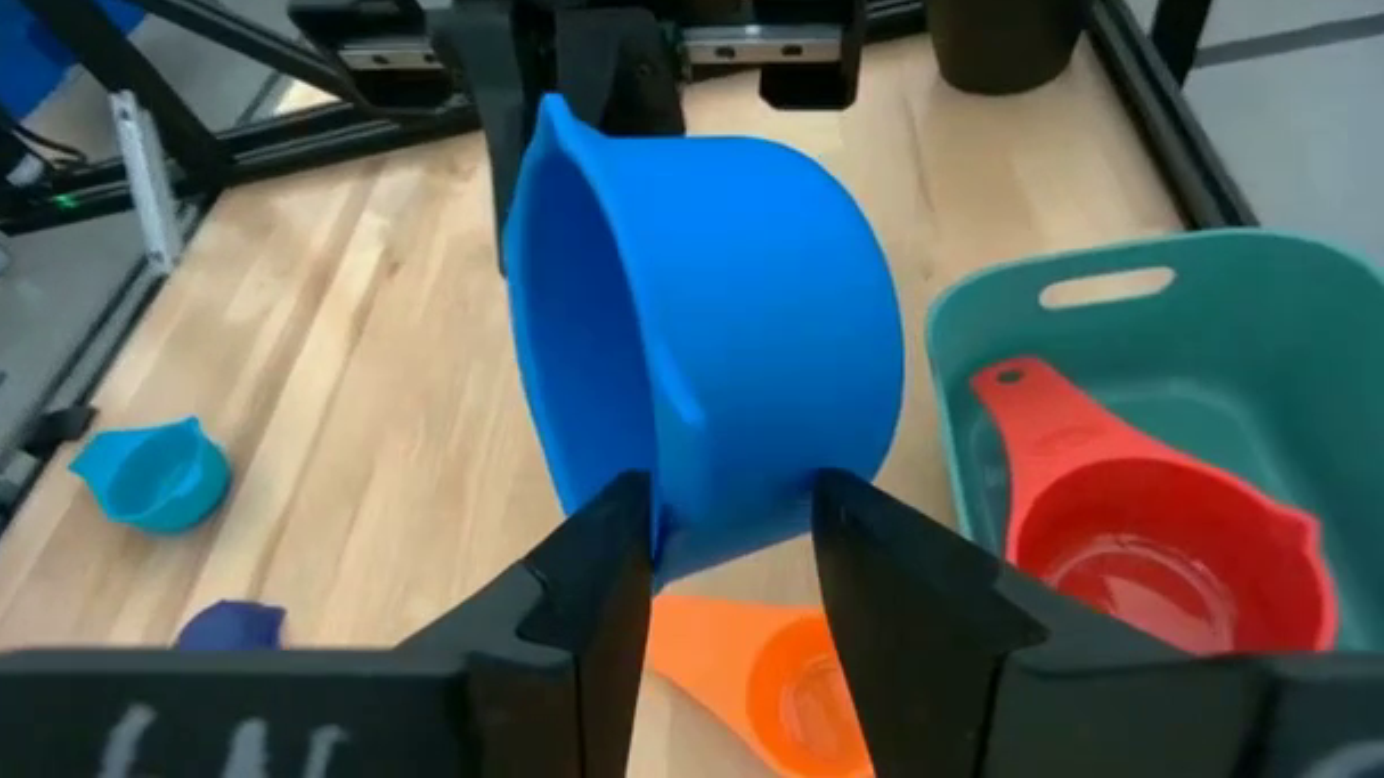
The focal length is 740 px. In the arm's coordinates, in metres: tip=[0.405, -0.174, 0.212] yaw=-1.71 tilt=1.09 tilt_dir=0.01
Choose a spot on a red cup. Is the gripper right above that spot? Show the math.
Red cup: pixel (1125, 519)
Going straight down, the gripper lands at: (728, 498)
Gap right in the image ≈ 0.115 m
Gap up in the image ≈ 0.077 m (as if seen from straight overhead; perspective puts the point's pixel below the landing spot)
Image right, in the arm's axes = (cos(yaw), sin(yaw)) = (cos(-1.71), sin(-1.71)) = (-0.139, -0.990)
Image up, in the arm's axes = (-sin(yaw), cos(yaw)) = (0.990, -0.139)
Move = gap right · image right + gap up · image up = 0.115 · (-0.139, -0.990) + 0.077 · (0.990, -0.139) = (0.060, -0.125) m
New position = tip + move = (0.405, -0.174) + (0.060, -0.125) = (0.465, -0.299) m
Length of the move = √(0.060² + (-0.125)²) = 0.139 m
Lined up (within 0.02 m)? 0.139 ≥ 0.02, so no
